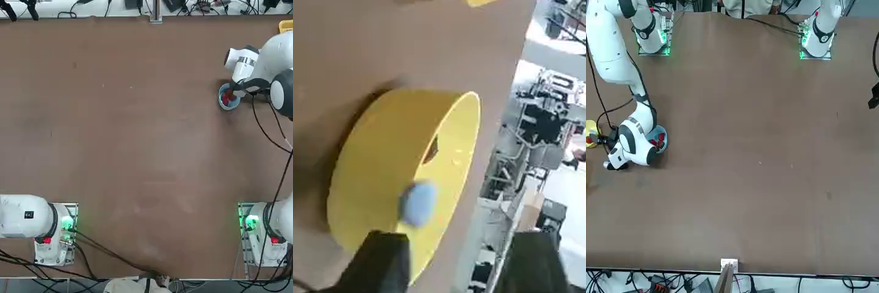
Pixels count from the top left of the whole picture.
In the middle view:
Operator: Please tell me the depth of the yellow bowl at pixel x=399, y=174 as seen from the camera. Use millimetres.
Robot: Roughly 203mm from the viewpoint.
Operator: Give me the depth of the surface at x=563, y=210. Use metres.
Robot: I'd estimate 2.679m.
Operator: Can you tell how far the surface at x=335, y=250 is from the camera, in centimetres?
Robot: Roughly 27.3cm.
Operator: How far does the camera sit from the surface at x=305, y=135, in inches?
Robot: I'd estimate 7.7in.
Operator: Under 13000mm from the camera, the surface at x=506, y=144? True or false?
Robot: True.
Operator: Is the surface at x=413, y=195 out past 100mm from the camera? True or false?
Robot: True.
